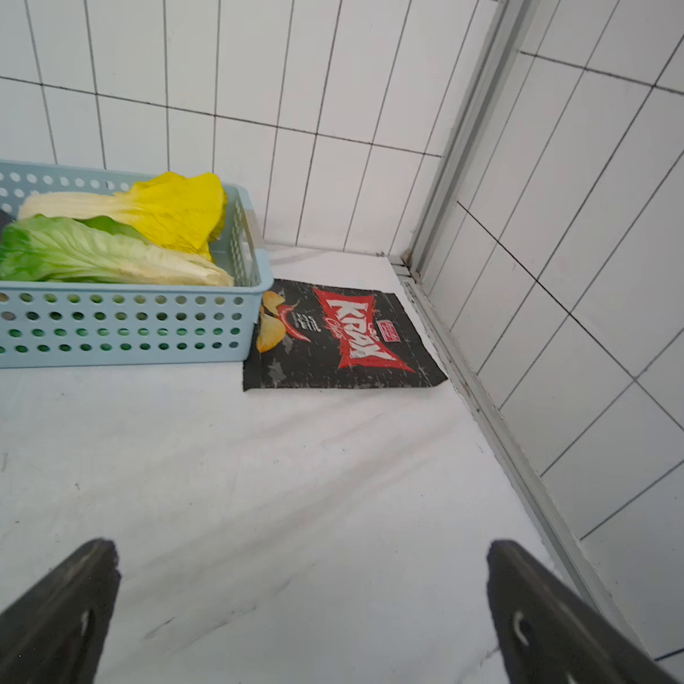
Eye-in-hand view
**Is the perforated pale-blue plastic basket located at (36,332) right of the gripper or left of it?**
The perforated pale-blue plastic basket located at (36,332) lies to the gripper's left.

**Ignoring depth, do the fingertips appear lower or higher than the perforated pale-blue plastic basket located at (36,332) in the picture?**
In the picture, the fingertips appear lower than the perforated pale-blue plastic basket located at (36,332).

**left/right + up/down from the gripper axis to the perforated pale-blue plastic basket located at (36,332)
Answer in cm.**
To center the perforated pale-blue plastic basket located at (36,332) on the tool axis, the gripper moves 20.4 cm left and 3.5 cm down.

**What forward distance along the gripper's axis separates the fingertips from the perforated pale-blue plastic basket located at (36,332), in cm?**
In the pointing direction, the distance still to close between the jaws and the perforated pale-blue plastic basket located at (36,332) is 19.9 cm.

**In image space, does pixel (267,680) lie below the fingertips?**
Yes.

